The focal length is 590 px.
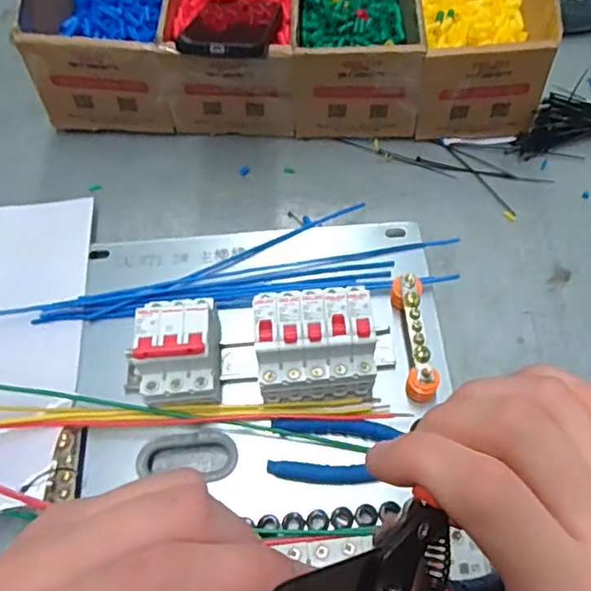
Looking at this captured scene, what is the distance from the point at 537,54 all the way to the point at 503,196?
5.51 inches

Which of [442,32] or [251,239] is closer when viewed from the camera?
[251,239]

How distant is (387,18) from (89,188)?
0.39m

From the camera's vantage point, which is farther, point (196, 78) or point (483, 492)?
point (196, 78)

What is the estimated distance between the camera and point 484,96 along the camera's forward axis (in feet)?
1.92

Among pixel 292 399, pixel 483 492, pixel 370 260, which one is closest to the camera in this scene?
pixel 483 492

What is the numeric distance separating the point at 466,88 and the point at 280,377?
0.35 meters

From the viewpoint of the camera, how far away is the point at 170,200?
608 millimetres

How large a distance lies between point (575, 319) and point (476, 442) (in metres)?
0.40

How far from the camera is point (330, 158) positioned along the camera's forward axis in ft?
2.06

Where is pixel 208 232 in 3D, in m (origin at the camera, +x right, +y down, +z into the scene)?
(-0.084, -0.062, 0.580)

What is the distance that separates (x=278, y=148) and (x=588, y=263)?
1.123 ft

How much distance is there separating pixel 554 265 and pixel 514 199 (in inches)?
3.36

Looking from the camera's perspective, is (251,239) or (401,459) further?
(251,239)

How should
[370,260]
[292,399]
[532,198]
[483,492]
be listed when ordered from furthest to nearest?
[532,198]
[370,260]
[292,399]
[483,492]

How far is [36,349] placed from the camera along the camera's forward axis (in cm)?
50.9

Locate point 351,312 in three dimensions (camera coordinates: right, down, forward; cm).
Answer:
(4.2, 1.2, 43.8)

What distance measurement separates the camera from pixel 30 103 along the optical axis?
67.4 cm

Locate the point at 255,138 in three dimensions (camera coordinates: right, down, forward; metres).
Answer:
(-0.044, -0.174, 0.650)

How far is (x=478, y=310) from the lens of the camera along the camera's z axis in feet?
1.74

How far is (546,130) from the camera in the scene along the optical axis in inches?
24.57

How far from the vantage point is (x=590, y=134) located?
24.90 inches

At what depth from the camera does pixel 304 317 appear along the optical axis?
0.44 meters
